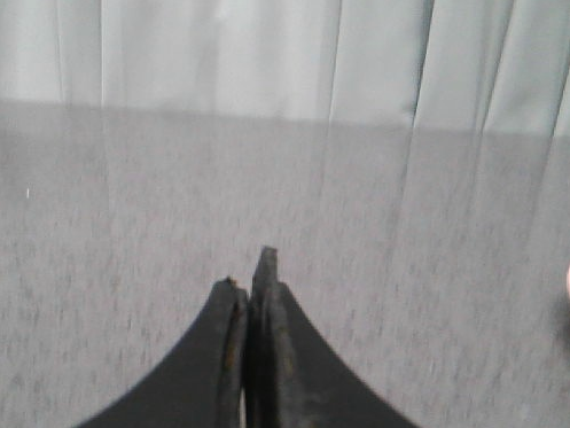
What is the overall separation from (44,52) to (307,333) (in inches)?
30.10

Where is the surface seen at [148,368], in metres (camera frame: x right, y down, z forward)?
(-0.064, 0.073, 0.265)

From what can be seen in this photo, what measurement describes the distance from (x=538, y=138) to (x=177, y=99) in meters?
0.491

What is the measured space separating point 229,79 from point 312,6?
145mm

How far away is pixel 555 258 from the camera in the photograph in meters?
0.416

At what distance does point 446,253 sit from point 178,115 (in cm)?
46.6

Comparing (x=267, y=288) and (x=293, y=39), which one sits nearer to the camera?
(x=267, y=288)

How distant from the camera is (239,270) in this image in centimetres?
36.4

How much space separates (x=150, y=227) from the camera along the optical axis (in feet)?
1.354

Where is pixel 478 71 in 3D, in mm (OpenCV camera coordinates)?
(256, -189, 757)

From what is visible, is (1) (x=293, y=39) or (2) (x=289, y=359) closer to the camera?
(2) (x=289, y=359)

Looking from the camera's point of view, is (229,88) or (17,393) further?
(229,88)

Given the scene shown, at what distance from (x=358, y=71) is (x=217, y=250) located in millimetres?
451

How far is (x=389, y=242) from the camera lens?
0.421 m

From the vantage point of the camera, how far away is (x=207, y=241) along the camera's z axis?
39.9cm

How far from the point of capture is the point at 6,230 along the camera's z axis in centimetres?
39.3

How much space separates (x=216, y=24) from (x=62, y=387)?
1.912 ft

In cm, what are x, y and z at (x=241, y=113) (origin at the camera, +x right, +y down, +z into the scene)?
(-6.1, -14.1, 78.0)

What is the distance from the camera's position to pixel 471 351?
30.0 centimetres

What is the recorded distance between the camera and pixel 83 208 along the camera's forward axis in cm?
43.7

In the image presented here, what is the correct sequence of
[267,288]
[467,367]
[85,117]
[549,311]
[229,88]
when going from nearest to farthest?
[267,288]
[467,367]
[549,311]
[85,117]
[229,88]

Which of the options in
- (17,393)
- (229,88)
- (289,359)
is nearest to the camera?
(289,359)

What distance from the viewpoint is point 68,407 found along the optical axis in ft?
0.784
